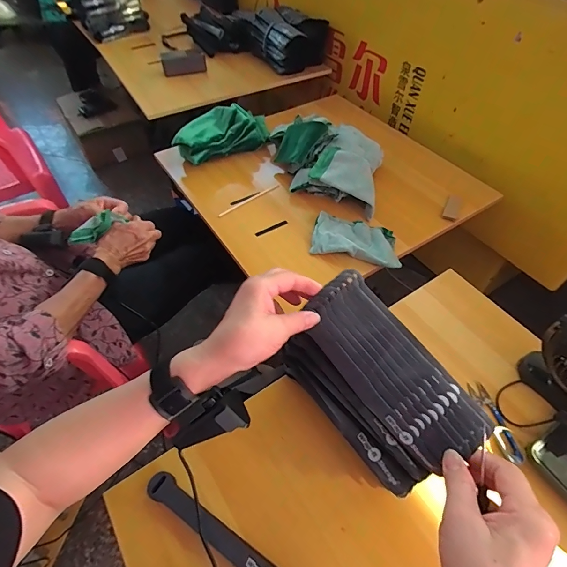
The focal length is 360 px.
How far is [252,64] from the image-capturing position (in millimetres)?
1183

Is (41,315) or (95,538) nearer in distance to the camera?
(41,315)

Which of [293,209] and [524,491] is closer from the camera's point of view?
[524,491]

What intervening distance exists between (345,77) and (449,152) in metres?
0.43

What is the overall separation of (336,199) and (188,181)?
0.38 m

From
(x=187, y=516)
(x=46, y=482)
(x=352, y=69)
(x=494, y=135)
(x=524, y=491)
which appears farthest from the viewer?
(x=352, y=69)

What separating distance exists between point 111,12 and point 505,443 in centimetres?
164.0

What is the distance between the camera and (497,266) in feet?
3.50

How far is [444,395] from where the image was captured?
32.8cm

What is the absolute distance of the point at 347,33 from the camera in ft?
3.50

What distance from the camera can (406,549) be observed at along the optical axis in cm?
38.1

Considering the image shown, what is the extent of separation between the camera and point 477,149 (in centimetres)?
90.7

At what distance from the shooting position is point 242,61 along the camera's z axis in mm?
1195

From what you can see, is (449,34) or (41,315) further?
(449,34)

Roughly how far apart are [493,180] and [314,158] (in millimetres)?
481

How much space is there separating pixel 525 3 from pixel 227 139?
0.65 metres

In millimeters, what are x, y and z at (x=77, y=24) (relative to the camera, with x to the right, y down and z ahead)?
(-827, -1039, 1428)

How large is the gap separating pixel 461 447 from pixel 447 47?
0.89 metres

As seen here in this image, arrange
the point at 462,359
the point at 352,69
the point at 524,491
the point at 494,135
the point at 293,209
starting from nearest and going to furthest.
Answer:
1. the point at 524,491
2. the point at 462,359
3. the point at 293,209
4. the point at 494,135
5. the point at 352,69

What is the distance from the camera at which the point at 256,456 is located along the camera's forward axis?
430mm

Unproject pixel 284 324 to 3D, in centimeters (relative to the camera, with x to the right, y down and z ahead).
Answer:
(0.1, 3.9, 33.9)

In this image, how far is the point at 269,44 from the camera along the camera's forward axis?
1.10m

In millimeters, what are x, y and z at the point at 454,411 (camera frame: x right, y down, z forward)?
(155, 116, 322)
